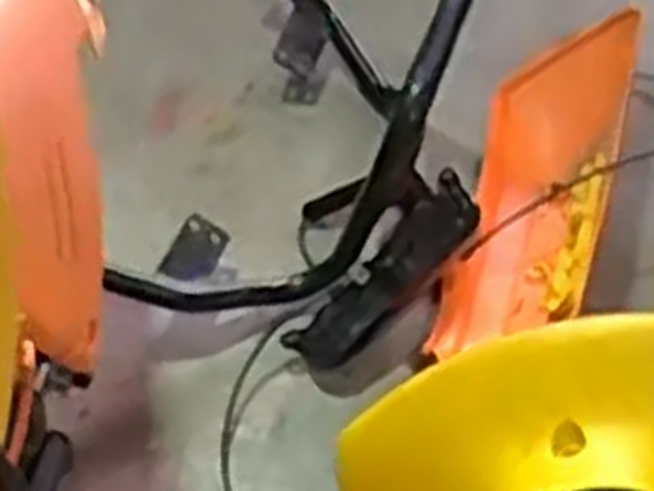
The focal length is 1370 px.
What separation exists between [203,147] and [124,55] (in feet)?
0.399

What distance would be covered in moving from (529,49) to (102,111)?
0.340 metres

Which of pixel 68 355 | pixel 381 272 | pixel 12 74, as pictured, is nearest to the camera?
pixel 12 74

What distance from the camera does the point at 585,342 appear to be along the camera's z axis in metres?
0.737

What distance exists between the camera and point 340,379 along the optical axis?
91.9 centimetres

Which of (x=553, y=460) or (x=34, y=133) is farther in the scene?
(x=553, y=460)

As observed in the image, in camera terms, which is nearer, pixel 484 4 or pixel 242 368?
pixel 242 368

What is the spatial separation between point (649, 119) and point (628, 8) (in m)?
0.095

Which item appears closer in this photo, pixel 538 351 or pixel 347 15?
pixel 538 351

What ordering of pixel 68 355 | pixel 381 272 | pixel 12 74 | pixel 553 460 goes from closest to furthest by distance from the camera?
1. pixel 12 74
2. pixel 68 355
3. pixel 553 460
4. pixel 381 272

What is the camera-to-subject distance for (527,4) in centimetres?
109.8

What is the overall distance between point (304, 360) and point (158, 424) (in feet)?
0.352

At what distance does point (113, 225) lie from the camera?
103.5cm

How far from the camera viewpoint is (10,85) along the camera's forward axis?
1.987ft

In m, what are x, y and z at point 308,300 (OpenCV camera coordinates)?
(-0.013, 0.038, 0.947)

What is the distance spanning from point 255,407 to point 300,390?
0.110 feet

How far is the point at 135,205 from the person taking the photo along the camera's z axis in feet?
3.436

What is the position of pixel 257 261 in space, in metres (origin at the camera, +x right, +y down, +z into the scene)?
(-0.050, 0.012, 0.986)

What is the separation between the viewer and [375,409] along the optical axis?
31.56 inches

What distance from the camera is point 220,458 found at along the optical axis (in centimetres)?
89.1

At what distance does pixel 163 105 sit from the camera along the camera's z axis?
3.610ft

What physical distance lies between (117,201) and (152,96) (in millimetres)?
105

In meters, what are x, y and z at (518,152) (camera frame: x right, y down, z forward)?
(0.140, -0.068, 1.012)
